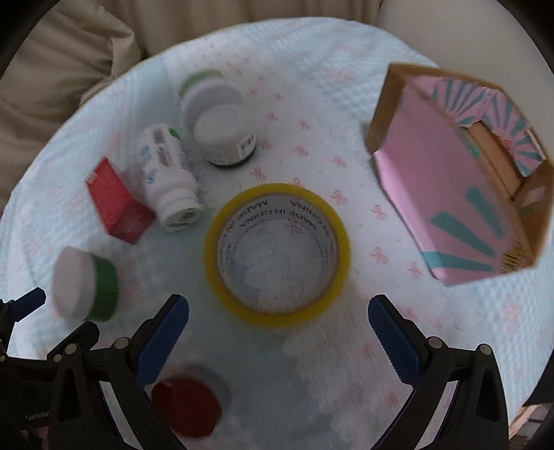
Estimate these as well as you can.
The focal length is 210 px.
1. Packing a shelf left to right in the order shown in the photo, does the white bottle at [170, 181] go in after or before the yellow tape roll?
before
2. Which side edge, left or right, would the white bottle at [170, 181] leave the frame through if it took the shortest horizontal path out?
left
